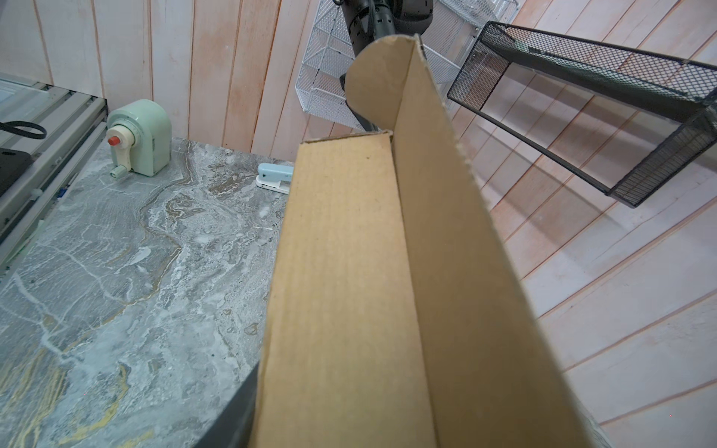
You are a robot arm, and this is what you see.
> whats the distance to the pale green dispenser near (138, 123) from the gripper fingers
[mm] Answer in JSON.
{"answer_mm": 410}
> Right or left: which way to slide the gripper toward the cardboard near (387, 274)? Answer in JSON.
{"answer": "right"}
